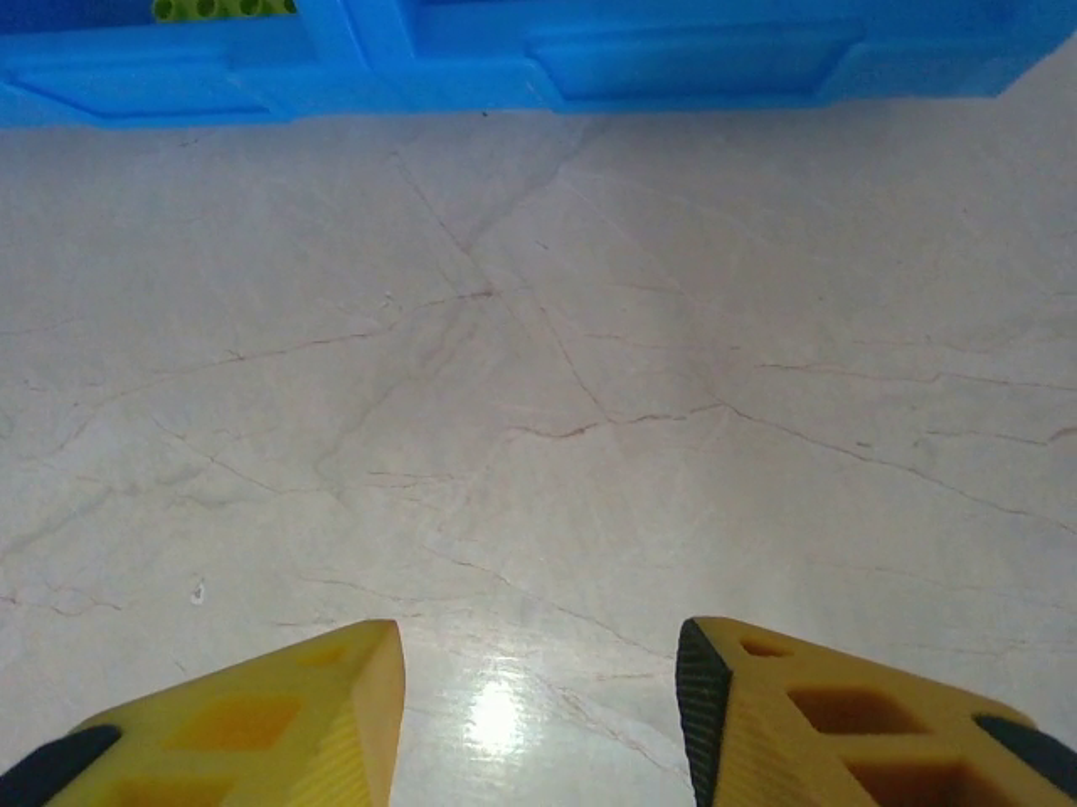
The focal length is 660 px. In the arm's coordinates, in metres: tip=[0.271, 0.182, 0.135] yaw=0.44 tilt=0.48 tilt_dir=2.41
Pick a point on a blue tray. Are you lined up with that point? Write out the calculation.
Blue tray: pixel (79, 59)
Going straight down, the gripper lands at: (615, 505)
Gap right in the picture ≈ -0.141 m
Gap up in the picture ≈ 0.130 m
Picture right, in the arm's axes = (cos(yaw), sin(yaw)) = (cos(0.44), sin(0.44)) = (0.905, 0.426)
Picture up, in the arm's axes = (-sin(yaw), cos(yaw)) = (-0.426, 0.905)
Move = gap right * picture right + gap up * picture up = -0.141 * (0.905, 0.426) + 0.130 * (-0.426, 0.905) = (-0.183, 0.058) m
New position = tip + move = (0.271, 0.182) + (-0.183, 0.058) = (0.088, 0.240) m
Length of the move = sqrt((-0.183)^2 + 0.058^2) = 0.192 m
Lined up (within 0.02 m)? 0.192 >= 0.02, so no
